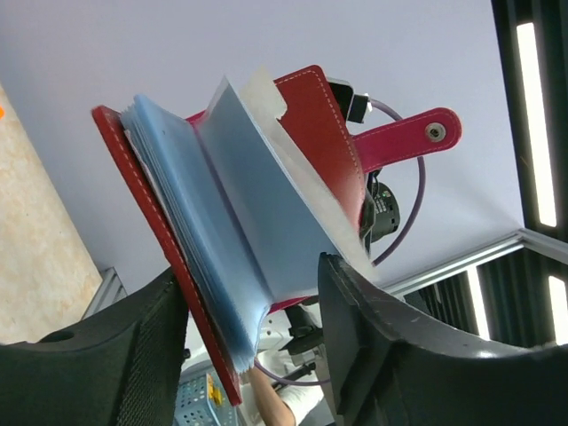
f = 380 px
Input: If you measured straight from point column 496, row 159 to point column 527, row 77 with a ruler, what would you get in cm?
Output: around 163.1 centimetres
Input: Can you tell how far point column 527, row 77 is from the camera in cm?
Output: around 214.8 centimetres
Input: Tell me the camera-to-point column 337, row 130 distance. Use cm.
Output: around 19.4 centimetres
